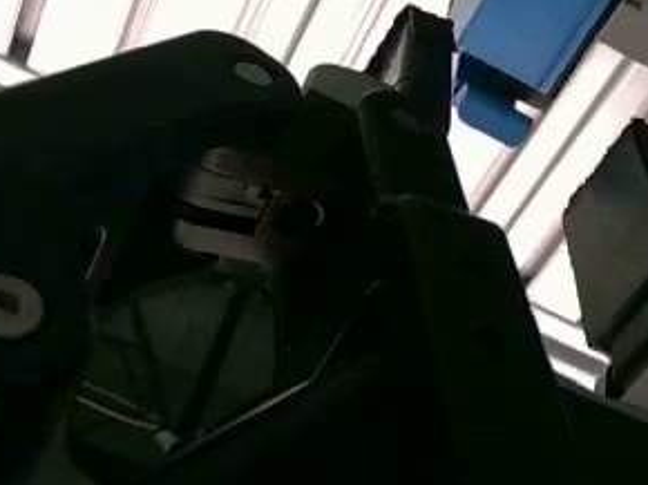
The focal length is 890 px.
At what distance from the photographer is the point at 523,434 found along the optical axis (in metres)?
0.07

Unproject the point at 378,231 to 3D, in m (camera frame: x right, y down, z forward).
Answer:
(0.006, -0.001, 0.094)

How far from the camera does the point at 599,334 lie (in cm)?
12.9

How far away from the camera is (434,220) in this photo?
9.1cm

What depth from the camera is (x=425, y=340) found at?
0.257 feet

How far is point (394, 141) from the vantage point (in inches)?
4.19

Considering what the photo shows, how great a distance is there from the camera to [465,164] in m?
0.38

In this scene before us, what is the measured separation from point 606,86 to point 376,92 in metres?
0.26

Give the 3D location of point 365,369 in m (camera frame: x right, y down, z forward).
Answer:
(0.004, 0.011, 0.082)

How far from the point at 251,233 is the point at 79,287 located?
3.6 cm

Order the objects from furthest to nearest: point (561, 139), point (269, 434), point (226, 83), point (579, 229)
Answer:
1. point (561, 139)
2. point (579, 229)
3. point (226, 83)
4. point (269, 434)

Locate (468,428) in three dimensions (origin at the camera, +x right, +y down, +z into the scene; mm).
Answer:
(11, 15, 71)

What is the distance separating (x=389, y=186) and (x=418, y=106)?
2.3cm

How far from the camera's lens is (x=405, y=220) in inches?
3.54

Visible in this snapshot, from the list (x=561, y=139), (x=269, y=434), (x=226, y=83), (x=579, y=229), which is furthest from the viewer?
(x=561, y=139)

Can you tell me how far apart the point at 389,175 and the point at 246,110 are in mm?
18

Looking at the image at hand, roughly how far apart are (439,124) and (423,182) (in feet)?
0.06

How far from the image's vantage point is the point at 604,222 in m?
0.14

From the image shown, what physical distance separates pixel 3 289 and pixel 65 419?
1.1 centimetres

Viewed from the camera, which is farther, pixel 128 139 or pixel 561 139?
pixel 561 139

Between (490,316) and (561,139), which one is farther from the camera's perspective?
(561,139)

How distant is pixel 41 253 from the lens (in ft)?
0.25
